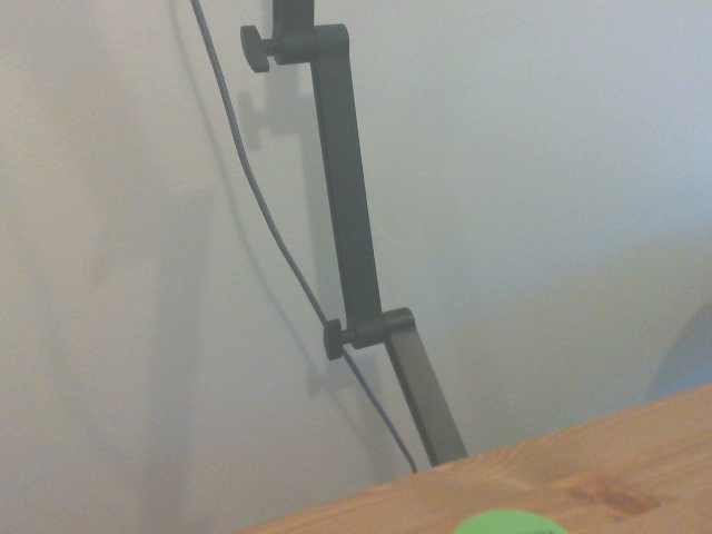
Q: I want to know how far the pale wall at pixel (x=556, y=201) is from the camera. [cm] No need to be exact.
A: 80
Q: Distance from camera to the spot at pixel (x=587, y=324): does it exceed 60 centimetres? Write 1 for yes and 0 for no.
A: 1
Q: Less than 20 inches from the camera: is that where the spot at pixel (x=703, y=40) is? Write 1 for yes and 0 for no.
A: 0
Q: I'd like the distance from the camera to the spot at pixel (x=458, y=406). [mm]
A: 871
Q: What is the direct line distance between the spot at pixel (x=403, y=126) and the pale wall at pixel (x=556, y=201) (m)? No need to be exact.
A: 0.23
